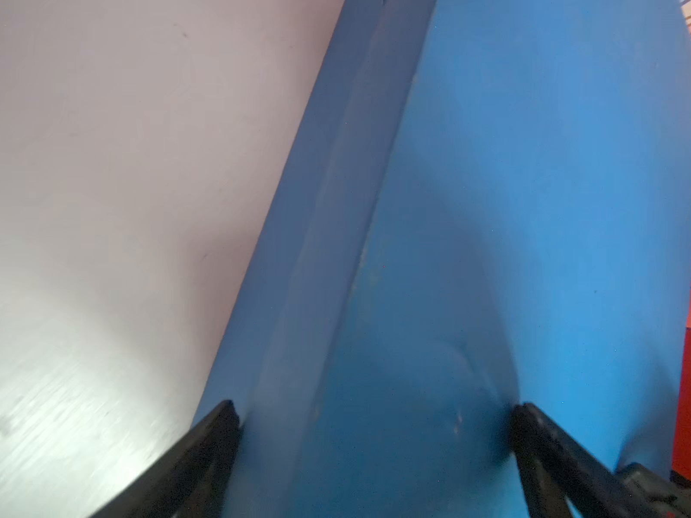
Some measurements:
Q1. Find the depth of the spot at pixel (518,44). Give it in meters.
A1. 0.086 meters

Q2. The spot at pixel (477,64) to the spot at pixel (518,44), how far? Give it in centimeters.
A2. 2.2 centimeters

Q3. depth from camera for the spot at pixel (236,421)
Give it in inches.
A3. 3.8 inches

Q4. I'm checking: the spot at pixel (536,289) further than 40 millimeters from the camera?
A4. yes

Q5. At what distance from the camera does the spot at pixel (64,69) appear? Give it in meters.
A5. 0.126 meters

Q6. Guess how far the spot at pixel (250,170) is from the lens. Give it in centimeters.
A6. 16.0 centimeters

